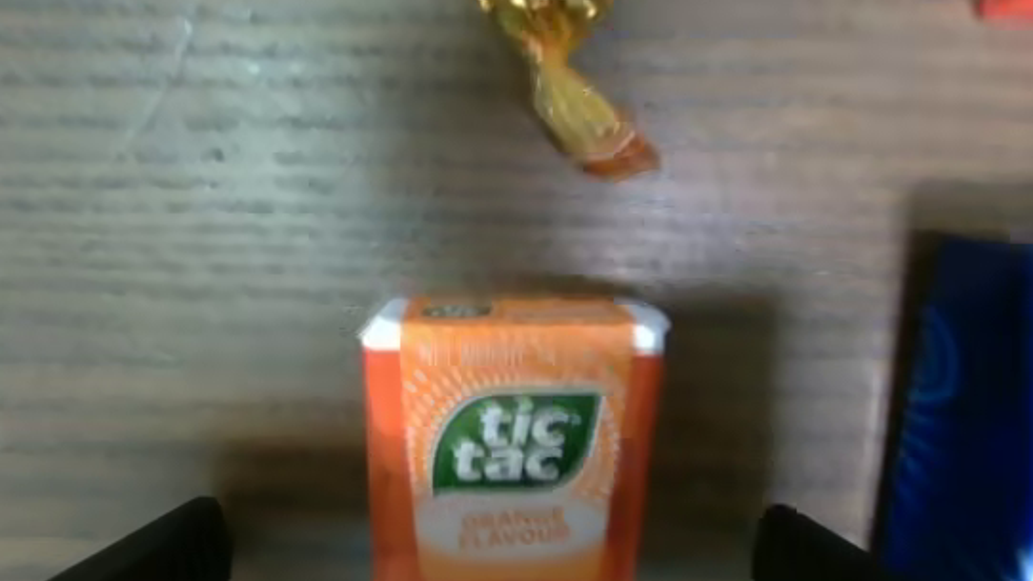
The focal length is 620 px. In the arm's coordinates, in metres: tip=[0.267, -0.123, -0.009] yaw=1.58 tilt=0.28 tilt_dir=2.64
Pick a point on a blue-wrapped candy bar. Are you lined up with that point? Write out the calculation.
Blue-wrapped candy bar: at (990, 534)
Where the gripper would land: (480, 542)
Error right in the image ≈ 0.067 m
Error up in the image ≈ 0.009 m
Image right, in the arm's axes = (cos(yaw), sin(yaw)) = (cos(1.58), sin(1.58)) = (-0.009, 1.000)
Image up, in the arm's axes = (-sin(yaw), cos(yaw)) = (-1.000, -0.009)
Move = error right × image right + error up × image up = 0.067 × (-0.009, 1.000) + 0.009 × (-1.000, -0.009) = (-0.010, 0.067) m
Goal = tip + move = (0.267, -0.123) + (-0.010, 0.067) = (0.257, -0.056) m
Length of the move = √((-0.010)² + 0.067²) = 0.068 m
Lined up (within 0.02 m)? 0.068 ≥ 0.02, so no
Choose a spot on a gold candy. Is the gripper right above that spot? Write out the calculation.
Gold candy: at (544, 4)
Where the gripper would land: (480, 542)
Error right in the image ≈ 0.007 m
Error up in the image ≈ 0.075 m
Image right, in the arm's axes = (cos(yaw), sin(yaw)) = (cos(1.58), sin(1.58)) = (-0.009, 1.000)
Image up, in the arm's axes = (-sin(yaw), cos(yaw)) = (-1.000, -0.009)
Move = error right × image right + error up × image up = 0.007 × (-0.009, 1.000) + 0.075 × (-1.000, -0.009) = (-0.075, 0.006) m
Goal = tip + move = (0.267, -0.123) + (-0.075, 0.006) = (0.192, -0.117) m
Length of the move = √((-0.075)² + 0.006²) = 0.075 m
Lined up (within 0.02 m)? 0.075 ≥ 0.02, so no
